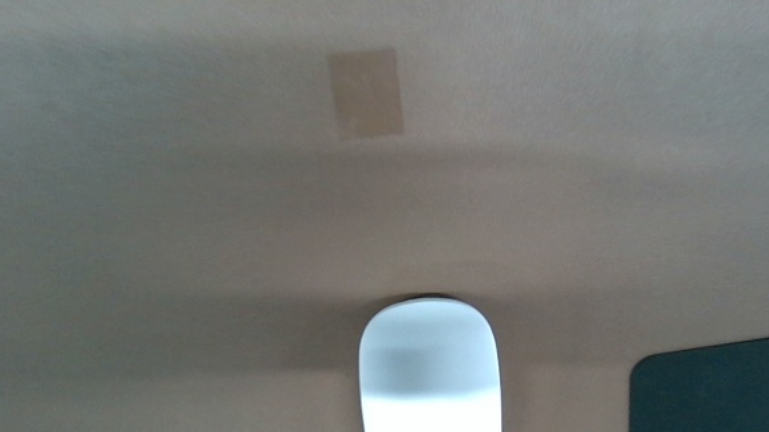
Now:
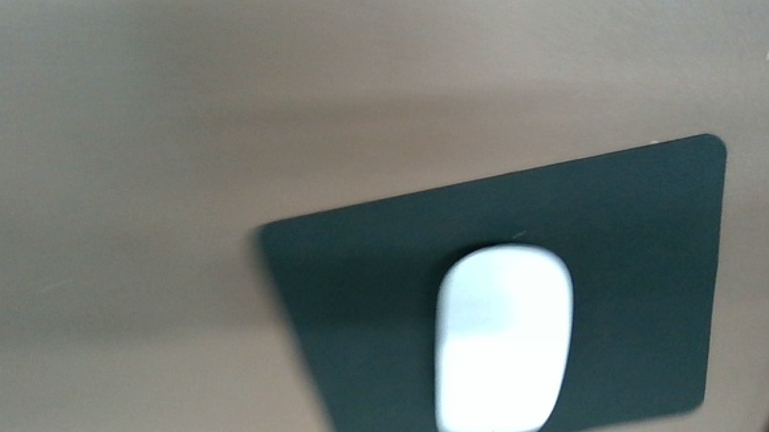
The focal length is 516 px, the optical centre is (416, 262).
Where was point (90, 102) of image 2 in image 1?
[533, 242]
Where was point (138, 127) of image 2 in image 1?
[568, 267]
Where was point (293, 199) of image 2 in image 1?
[684, 337]
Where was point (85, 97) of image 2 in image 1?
[530, 238]
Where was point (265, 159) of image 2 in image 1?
[673, 300]
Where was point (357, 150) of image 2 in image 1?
[758, 296]
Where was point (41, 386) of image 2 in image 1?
out of view
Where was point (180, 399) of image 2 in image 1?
out of view
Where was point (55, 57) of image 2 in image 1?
[519, 202]
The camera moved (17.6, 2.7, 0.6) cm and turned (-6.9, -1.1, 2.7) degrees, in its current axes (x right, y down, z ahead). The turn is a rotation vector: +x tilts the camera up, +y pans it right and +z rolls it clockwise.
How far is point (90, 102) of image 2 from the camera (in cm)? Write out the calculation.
Same point in image 1: (533, 242)
Lens distortion: small
Without the rotation = (533, 242) rotated by (6.9, 1.1, -2.7) degrees = (542, 173)
Disparity in x = 542 - 90 = 452 px
Pixels from centre = 542 - 416 = 126 px
Depth = (focal length * move right - pixels from centre * move ahead) / disparity = (516 * 17.6 - 126 * 0.6) / 452 = (9081.6 - 75.6) / 452 = 9006 / 452 = 19.9 cm
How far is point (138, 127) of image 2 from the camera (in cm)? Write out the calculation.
Same point in image 1: (568, 267)
Lens distortion: small
Without the rotation = (568, 267) rotated by (6.9, 1.1, -2.7) degrees = (579, 197)
Disparity in x = 579 - 138 = 441 px
Pixels from centre = 579 - 416 = 163 px
Depth = (focal length * move right - pixels from centre * move ahead) / disparity = (516 * 17.6 - 163 * 0.6) / 441 = (9081.6 - 97.8) / 441 = 8983.8 / 441 = 20.4 cm
